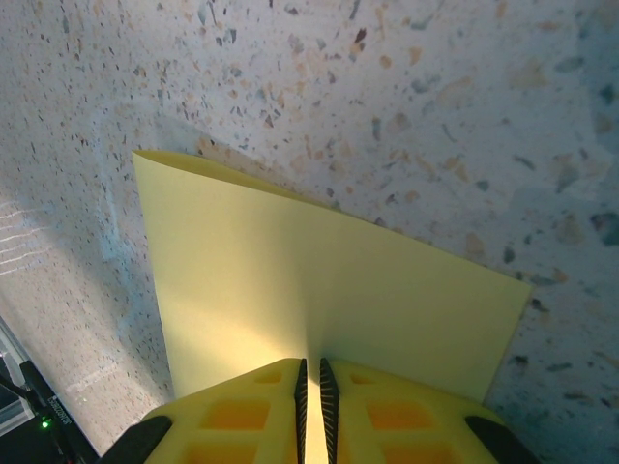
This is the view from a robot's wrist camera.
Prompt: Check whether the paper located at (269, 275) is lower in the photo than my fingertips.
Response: no

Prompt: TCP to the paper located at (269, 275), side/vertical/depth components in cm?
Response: 1.1 left, 2.3 up, 0.9 forward

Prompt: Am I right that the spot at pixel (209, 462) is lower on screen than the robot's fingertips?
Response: yes

